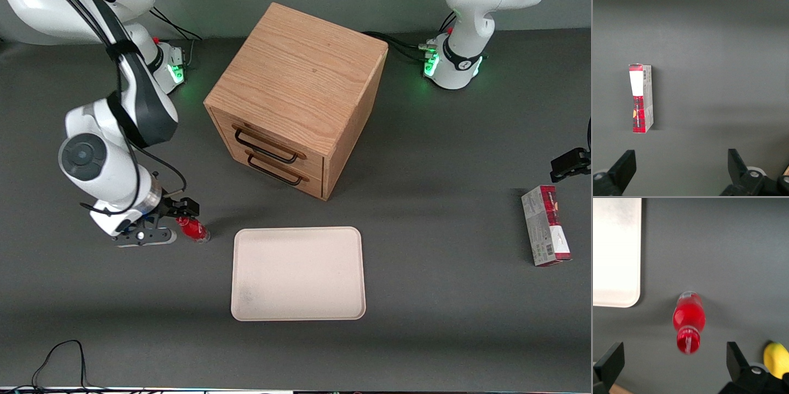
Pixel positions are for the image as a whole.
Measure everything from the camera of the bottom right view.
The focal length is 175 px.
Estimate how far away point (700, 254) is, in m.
0.365
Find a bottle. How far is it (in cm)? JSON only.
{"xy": [689, 320], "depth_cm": 23.8}
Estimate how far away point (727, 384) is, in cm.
7.8
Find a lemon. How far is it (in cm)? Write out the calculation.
Pixel: (777, 360)
Edges: (766, 367), (788, 352)
Size in the image = sqrt((788 - 766)^2 + (367 - 352)^2) = 27 px
Physical size ≈ 5.8 cm
Depth = focal length * physical size / size in the image = 175 * 5.8 / 27 = 37.6 cm
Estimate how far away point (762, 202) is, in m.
0.348
